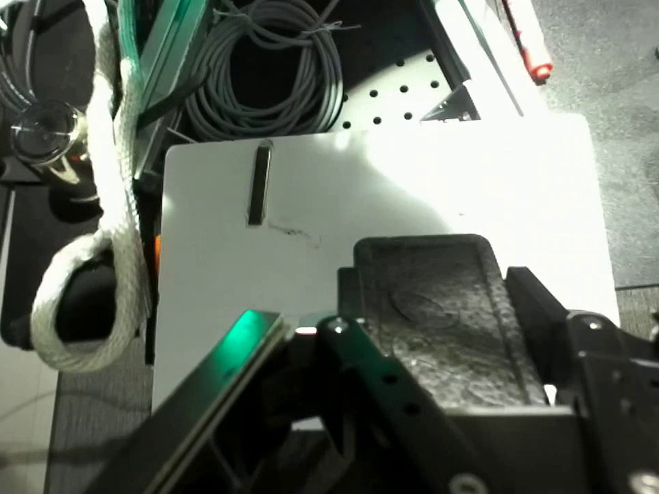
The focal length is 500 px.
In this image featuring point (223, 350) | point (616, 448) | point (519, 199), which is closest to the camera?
point (616, 448)

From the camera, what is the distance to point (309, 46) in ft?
1.38

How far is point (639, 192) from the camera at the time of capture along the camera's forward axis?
37.4cm

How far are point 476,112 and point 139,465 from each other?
0.33 meters

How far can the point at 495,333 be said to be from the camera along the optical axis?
0.14m

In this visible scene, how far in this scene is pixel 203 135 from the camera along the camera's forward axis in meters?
0.41

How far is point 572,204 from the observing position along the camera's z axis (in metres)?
0.32

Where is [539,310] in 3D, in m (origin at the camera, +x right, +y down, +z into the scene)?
(0.058, 0.018, 0.138)

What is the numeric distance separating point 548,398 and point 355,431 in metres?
0.06

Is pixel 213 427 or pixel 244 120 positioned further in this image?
pixel 244 120

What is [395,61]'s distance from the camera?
0.42 meters

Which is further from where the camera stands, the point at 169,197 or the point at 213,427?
the point at 169,197

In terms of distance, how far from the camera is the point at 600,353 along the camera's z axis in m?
0.11

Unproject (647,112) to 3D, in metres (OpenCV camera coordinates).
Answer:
(0.252, -0.106, 0.389)

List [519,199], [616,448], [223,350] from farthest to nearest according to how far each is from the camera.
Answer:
[519,199] → [223,350] → [616,448]

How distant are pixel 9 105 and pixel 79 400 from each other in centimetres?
98.9

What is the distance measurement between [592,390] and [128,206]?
0.35 meters

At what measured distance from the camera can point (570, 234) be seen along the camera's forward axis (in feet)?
1.04

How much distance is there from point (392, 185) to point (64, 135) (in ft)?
0.81

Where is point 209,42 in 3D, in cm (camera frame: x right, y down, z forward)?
(-10.0, -17.2, 42.7)

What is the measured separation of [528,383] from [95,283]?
1.257ft

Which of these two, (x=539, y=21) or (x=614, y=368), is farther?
(x=539, y=21)

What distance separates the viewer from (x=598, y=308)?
30.4 cm
